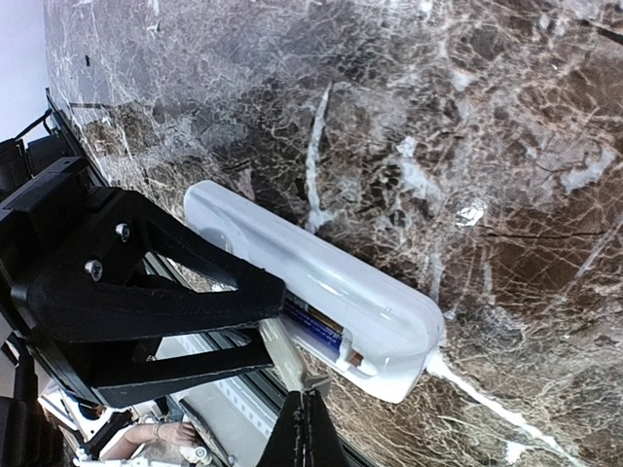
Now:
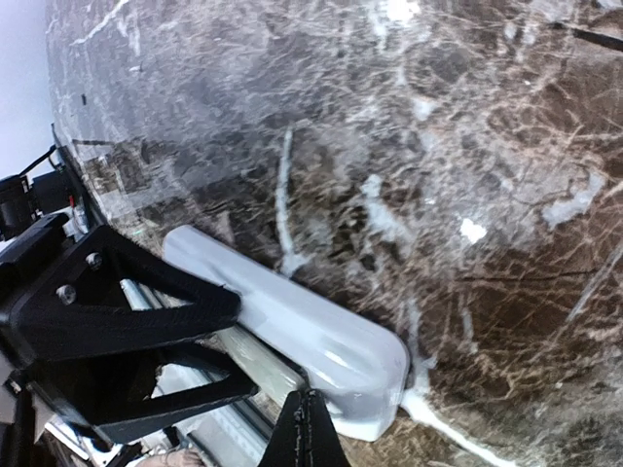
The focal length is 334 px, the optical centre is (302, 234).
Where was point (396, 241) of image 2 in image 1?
[427, 199]
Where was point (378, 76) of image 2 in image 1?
[421, 47]
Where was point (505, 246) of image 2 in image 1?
[526, 207]
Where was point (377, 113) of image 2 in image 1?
[417, 81]
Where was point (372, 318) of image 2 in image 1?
[396, 272]
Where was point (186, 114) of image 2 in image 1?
[211, 73]
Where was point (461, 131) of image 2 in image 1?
[495, 103]
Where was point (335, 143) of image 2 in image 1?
[373, 105]
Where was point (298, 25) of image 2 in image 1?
out of view
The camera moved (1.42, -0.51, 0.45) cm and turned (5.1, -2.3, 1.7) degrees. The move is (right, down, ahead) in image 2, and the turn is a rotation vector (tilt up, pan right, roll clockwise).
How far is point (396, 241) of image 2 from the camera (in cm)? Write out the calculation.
Match in image 1: (427, 199)
Lens distortion: too large to triangulate
Estimated depth: about 8.4 cm
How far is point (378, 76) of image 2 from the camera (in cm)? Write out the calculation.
Match in image 1: (421, 47)
Lens distortion: too large to triangulate
Estimated depth: about 7.1 cm
